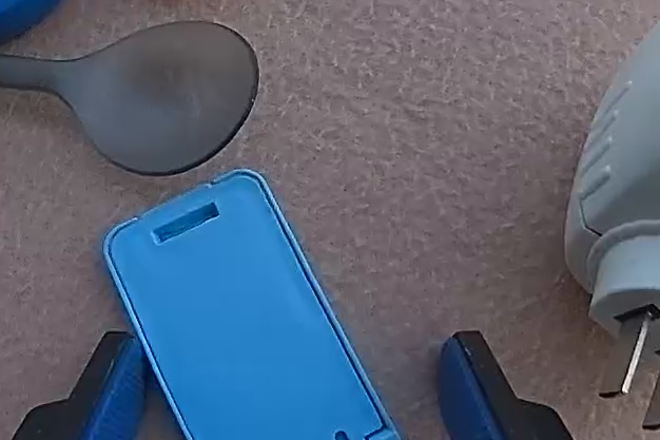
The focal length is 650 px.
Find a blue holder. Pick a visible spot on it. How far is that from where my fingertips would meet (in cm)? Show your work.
Where the fingertips would meet: at (295, 359), depth ≈ 12.9 cm
Blue holder: at (277, 409), depth ≈ 11.4 cm
Ahead = object depth − fingertip depth = 11.4 − 12.9 = -1.5 cm
Right of the fingertips ≈ -0.3 cm
Down from the fingertips ≈ 0.6 cm
Total distance = √(ahead² + right² + down²) = √((-1.5)² + (-0.3)² + 0.6²) = 1.6 cm
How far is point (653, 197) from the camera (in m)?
0.094
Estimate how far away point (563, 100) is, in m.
0.139
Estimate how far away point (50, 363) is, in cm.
12.1
